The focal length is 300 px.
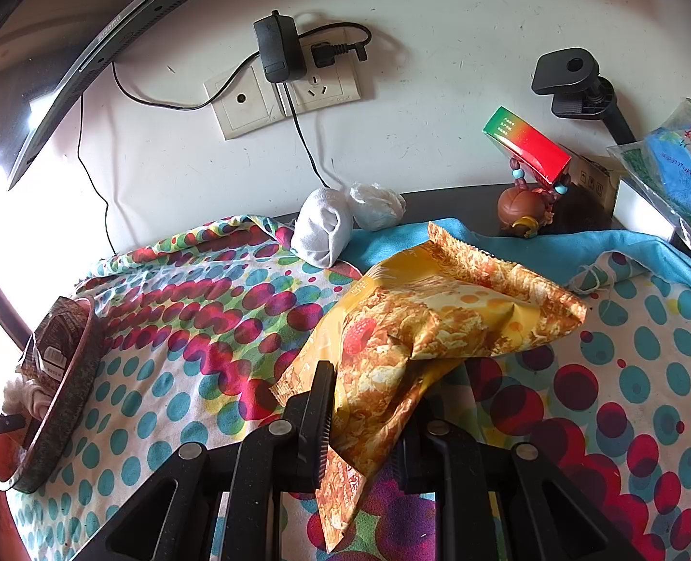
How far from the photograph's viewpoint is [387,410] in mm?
77

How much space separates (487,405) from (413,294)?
0.277 ft

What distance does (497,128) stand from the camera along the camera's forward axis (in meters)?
0.196

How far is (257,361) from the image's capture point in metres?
0.192

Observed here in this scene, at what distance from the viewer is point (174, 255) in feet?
1.280

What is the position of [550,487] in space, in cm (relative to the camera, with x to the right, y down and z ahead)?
(4.9, 5.0, 4.5)

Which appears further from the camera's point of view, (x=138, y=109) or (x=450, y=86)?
(x=138, y=109)

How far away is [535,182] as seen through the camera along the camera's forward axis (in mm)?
286

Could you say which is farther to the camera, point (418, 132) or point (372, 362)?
point (418, 132)

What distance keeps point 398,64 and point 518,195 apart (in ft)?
0.598

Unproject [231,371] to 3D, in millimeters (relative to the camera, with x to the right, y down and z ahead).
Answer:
(-81, 63, 191)

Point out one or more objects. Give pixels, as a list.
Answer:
- webcam (570,82)

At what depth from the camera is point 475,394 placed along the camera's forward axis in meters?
0.134

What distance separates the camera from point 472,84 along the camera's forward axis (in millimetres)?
243

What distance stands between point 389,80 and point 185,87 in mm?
246

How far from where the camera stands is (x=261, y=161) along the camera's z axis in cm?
33.7

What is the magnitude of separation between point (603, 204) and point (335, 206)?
0.973 ft

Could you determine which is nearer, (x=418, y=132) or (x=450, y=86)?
(x=450, y=86)
